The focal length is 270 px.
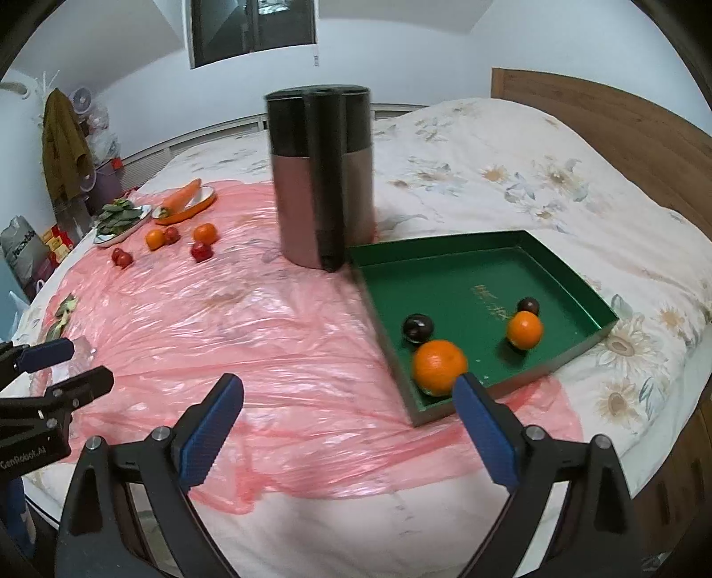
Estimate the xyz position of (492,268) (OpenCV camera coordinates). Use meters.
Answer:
(0.199, -0.042, 0.339)

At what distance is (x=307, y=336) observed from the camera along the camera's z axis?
253mm

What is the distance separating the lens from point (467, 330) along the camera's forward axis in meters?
0.259

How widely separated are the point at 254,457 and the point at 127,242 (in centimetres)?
55.8

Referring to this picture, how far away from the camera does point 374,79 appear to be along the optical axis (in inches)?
58.65

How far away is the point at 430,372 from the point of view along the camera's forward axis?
190mm

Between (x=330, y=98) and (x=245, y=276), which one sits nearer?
(x=330, y=98)

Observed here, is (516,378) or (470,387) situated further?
(516,378)

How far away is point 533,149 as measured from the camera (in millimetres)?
573

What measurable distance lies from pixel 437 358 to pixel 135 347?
0.314 metres

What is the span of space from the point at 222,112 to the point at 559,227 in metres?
2.111

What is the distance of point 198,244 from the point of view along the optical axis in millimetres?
370

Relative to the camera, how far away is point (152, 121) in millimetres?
1367

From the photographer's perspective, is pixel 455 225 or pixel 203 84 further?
pixel 203 84

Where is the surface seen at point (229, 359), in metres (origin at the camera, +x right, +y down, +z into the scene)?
(-0.108, 0.056, 0.231)

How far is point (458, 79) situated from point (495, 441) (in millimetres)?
2364

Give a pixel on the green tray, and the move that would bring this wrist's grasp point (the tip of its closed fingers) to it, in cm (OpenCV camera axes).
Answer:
(574,285), offset (31.3, -5.5, 15.4)

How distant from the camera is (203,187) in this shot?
605 mm
